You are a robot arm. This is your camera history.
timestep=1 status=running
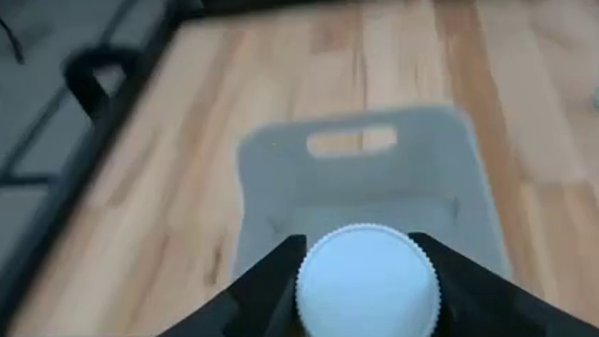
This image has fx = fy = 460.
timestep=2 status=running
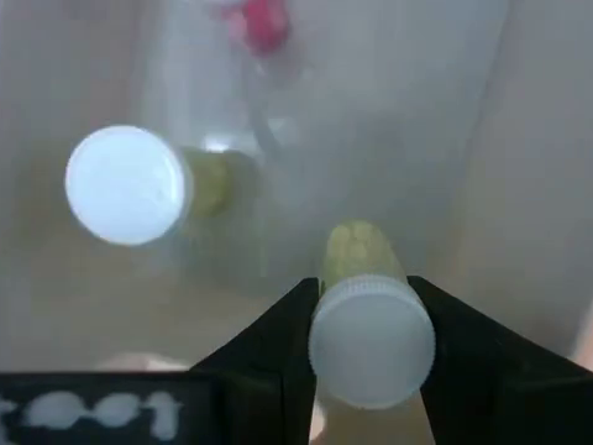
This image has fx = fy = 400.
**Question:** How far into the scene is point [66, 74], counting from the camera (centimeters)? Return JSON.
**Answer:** {"result_cm": 16.0}

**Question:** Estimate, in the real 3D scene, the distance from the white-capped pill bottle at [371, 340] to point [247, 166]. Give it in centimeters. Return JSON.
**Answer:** {"result_cm": 9.7}

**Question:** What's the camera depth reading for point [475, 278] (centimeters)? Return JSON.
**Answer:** {"result_cm": 15.6}

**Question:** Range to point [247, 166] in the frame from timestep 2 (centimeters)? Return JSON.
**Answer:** {"result_cm": 15.8}

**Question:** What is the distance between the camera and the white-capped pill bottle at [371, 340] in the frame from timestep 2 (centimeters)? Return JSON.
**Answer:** {"result_cm": 7.9}

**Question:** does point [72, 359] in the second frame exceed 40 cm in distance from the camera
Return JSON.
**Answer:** {"result": false}

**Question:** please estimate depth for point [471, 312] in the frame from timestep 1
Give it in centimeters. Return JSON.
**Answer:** {"result_cm": 6.8}

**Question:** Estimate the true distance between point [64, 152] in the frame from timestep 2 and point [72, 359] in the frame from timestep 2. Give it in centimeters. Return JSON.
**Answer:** {"result_cm": 8.7}

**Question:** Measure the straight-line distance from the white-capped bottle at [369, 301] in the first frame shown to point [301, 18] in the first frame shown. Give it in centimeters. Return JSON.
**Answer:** {"result_cm": 52.5}

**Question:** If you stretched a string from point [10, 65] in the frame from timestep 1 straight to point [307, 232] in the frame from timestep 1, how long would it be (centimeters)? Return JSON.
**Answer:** {"result_cm": 346.3}

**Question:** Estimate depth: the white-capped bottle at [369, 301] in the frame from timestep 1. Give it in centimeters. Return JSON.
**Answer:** {"result_cm": 8.1}

